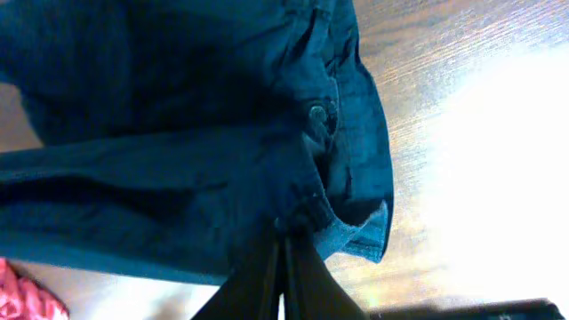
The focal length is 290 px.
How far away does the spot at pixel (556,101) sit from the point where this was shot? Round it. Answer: 24 cm
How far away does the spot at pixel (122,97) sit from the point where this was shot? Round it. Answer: 33 cm
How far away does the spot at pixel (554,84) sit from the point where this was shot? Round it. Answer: 23 cm
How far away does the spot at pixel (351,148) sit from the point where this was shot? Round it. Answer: 29 cm
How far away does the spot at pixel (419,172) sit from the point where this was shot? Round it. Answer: 29 cm
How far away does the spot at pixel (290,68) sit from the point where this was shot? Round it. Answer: 27 cm
